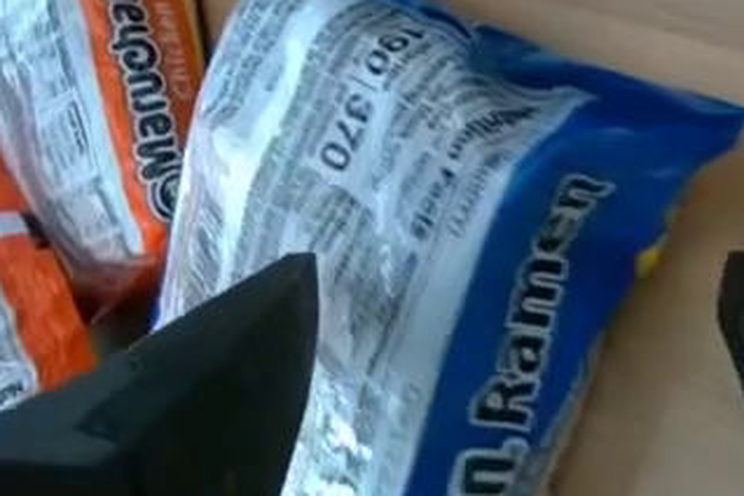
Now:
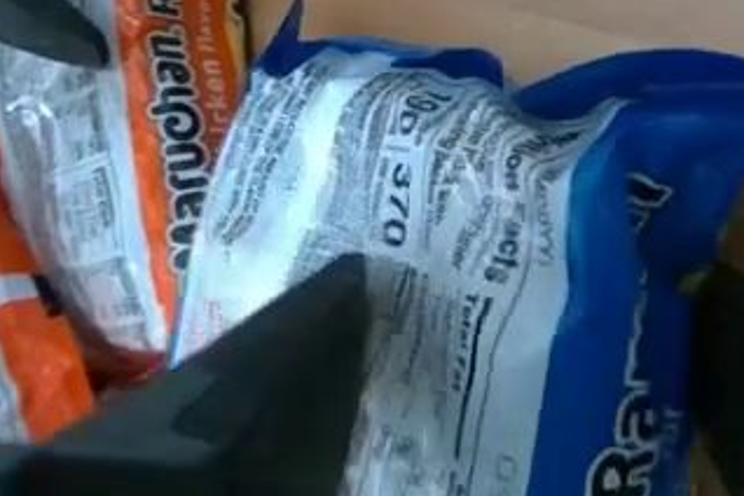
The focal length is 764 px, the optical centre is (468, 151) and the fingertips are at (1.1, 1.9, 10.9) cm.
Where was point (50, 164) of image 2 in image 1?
[29, 107]
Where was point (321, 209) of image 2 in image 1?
[284, 116]
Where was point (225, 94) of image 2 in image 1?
[178, 30]
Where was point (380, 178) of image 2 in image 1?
[335, 102]
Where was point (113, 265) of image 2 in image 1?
[91, 185]
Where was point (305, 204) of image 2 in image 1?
[277, 109]
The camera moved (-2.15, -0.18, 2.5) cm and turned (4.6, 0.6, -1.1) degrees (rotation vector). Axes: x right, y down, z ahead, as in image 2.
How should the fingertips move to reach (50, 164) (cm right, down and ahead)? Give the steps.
Same point in image 1: (29, 107)
Lens distortion: small
Without the rotation = (29, 107) rotated by (-4.6, -0.6, 1.1) degrees = (19, 160)
Disparity in x = 19 − 50 = -31 px
Pixels from centre = 19 − 468 = -449 px
Depth = (focal length × move right − pixels from centre × move ahead) / disparity = (764 × (-2.15) − (-449) × 2.5) / (-31) = (-1642.6 − (-1122.5)) / (-31) = -520.1 / (-31) = 16.8 cm
Right of the camera = (x − centre x) × depth / focal length = (50 − 468) × 16.8 / 764 = -9.2 cm
Down from the camera = (y − centre y) × depth / focal length = (164 − 151) × 16.8 / 764 = 0.3 cm
From the fingertips = (right, down, depth) − fingertips = (-9.2, 0.3, 16.8) − (1.1, 1.9, 10.9) = (-10.3, -1.6, 5.9) cm
Between the fingers? no
